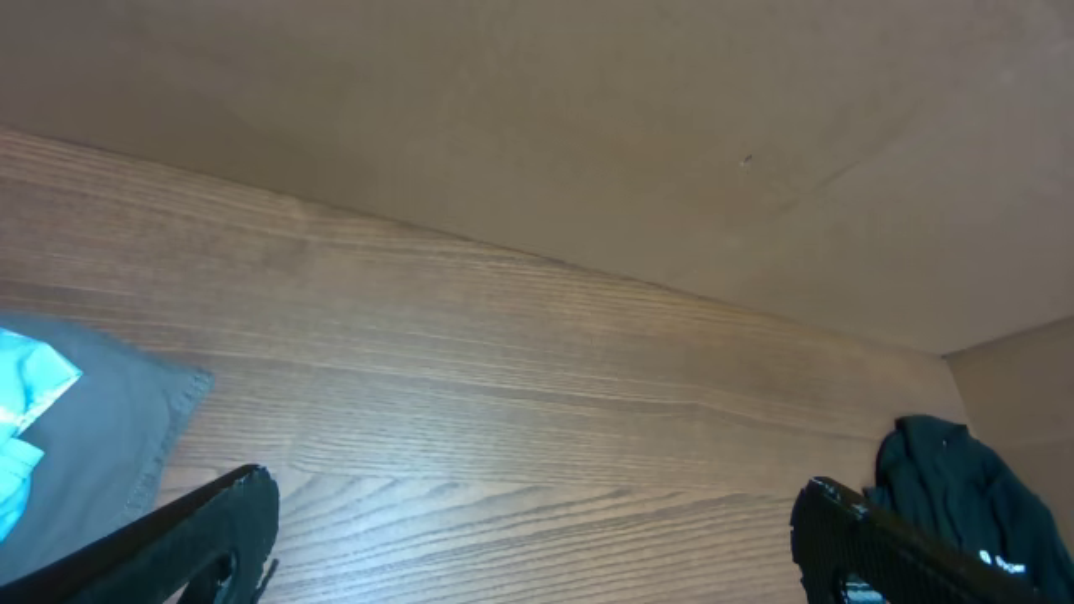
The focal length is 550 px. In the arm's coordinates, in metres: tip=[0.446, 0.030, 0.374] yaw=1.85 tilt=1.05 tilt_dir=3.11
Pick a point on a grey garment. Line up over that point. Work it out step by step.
Grey garment: pixel (93, 443)
Where the gripper would land: (280, 578)
Offset right in the picture ≈ -0.125 m
Offset up in the picture ≈ 0.064 m
Picture right, in the arm's axes = (cos(yaw), sin(yaw)) = (cos(1.85), sin(1.85)) = (-0.276, 0.961)
Picture up, in the arm's axes = (-sin(yaw), cos(yaw)) = (-0.961, -0.276)
Move = offset right * picture right + offset up * picture up = -0.125 * (-0.276, 0.961) + 0.064 * (-0.961, -0.276) = (-0.027, -0.138) m
Target = tip + move = (0.446, 0.030) + (-0.027, -0.138) = (0.419, -0.108) m
Distance to move = sqrt((-0.027)^2 + (-0.138)^2) = 0.141 m
Lined up to begin with (within 0.02 m)? 0.141 >= 0.02, so no
